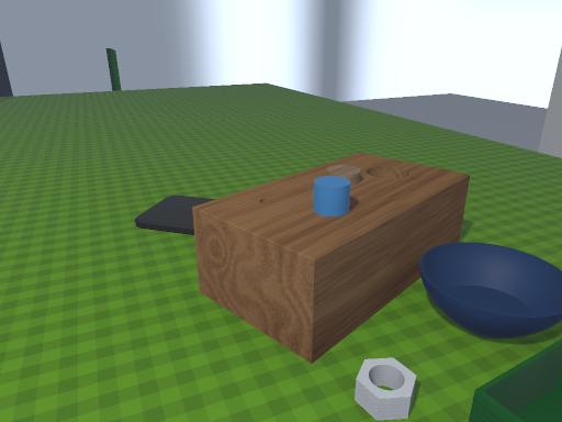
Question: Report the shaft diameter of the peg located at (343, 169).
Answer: 25 mm

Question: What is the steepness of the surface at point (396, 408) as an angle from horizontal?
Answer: 90 deg

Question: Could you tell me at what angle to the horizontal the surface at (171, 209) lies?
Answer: 0 deg

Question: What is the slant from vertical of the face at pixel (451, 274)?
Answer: 40 deg

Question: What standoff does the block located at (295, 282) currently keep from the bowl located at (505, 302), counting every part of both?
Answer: 9 mm

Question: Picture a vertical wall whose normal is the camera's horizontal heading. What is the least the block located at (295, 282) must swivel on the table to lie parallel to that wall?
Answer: 46 deg

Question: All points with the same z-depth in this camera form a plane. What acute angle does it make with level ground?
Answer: 68 deg

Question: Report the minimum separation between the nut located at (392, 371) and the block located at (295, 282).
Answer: 27 mm

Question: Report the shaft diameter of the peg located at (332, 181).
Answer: 22 mm

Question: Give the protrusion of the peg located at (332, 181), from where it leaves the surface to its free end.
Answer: 19 mm

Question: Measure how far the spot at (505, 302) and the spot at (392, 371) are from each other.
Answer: 109 mm

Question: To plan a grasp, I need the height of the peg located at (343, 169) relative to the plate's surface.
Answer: 8 mm

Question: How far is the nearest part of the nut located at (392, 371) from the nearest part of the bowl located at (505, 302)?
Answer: 48 mm

